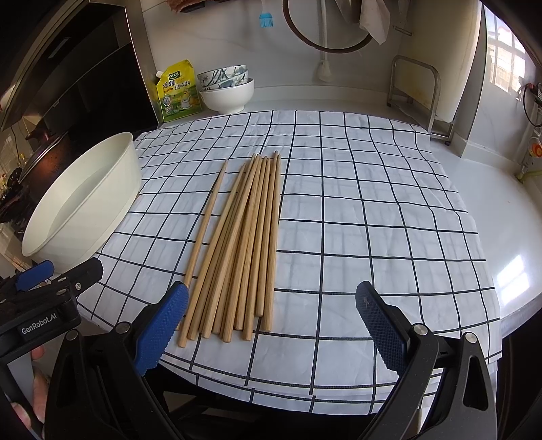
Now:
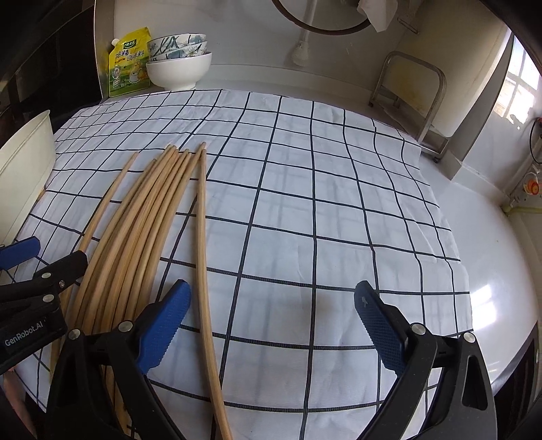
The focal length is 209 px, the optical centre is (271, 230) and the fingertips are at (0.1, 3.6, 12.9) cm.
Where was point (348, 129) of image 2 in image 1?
[373, 130]
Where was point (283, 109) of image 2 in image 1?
[323, 121]
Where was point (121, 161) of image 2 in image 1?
[214, 167]
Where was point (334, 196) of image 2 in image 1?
[370, 177]
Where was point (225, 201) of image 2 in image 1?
[303, 185]
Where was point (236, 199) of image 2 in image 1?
[310, 184]
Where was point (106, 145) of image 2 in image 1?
[191, 157]
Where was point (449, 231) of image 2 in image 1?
[456, 193]
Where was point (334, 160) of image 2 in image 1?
[366, 155]
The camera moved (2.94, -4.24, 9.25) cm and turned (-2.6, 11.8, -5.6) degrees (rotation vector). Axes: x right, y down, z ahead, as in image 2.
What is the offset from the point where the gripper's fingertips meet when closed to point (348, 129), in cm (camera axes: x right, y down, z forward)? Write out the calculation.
Match in image 1: (373, 130)
Lens distortion: too large to triangulate
Depth ≈ 25.1 cm
Right of the camera ≈ 10.7 cm
Down from the camera ≈ -14.2 cm
From the fingertips = (right, down, depth) − fingertips = (10.7, -14.2, 25.1) − (0.1, 3.6, 12.9) = (10.6, -17.8, 12.2) cm
Between the fingers? no
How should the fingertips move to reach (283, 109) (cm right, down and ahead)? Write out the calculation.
Match in image 1: (323, 121)
Lens distortion: too large to triangulate
Depth ≈ 25.4 cm
Right of the camera ≈ 1.6 cm
Down from the camera ≈ -16.9 cm
From the fingertips = (right, down, depth) − fingertips = (1.6, -16.9, 25.4) − (0.1, 3.6, 12.9) = (1.5, -20.5, 12.5) cm
Between the fingers? no
